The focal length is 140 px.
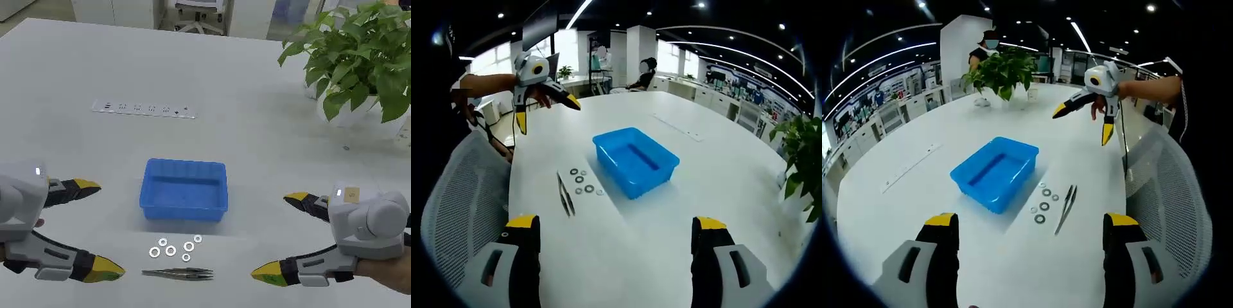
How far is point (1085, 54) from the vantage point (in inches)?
164.06

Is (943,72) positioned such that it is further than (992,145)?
Yes

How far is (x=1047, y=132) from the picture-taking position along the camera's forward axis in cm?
48.0

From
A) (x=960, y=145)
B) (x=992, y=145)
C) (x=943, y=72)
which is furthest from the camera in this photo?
(x=943, y=72)

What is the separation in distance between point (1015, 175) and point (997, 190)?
6.4 centimetres

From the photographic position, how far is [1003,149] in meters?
0.35

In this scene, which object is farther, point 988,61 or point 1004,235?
point 988,61

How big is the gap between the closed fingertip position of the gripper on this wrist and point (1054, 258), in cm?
11.7

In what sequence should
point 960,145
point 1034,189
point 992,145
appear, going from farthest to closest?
point 960,145, point 992,145, point 1034,189

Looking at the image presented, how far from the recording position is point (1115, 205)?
9.26 inches

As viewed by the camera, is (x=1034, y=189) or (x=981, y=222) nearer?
(x=981, y=222)

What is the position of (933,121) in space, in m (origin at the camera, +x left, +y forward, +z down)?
(0.522, 0.586, -0.179)

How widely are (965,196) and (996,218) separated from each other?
0.289 ft

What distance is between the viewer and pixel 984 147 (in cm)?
30.5

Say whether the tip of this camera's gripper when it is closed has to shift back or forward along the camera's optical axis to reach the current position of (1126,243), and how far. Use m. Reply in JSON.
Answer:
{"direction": "back", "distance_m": 0.062}

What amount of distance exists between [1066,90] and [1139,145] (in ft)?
3.83

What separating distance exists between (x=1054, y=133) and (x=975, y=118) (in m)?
0.38

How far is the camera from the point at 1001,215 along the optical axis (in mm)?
226

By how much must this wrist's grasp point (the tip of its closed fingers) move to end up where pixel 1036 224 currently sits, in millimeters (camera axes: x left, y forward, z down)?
(-7, 98, 62)

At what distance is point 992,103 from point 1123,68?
6.10 m

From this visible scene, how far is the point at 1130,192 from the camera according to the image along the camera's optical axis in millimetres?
324

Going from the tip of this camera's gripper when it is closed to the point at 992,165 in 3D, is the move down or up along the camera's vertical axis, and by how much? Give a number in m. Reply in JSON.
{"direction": "up", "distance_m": 0.032}

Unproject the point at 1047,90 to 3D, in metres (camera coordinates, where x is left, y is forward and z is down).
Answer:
(-0.158, 1.179, -0.612)

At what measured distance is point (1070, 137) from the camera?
1.500 ft

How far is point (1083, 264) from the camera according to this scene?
0.486ft

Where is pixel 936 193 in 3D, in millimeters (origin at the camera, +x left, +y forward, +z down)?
(214, 247, 89)

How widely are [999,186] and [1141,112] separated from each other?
5281 millimetres
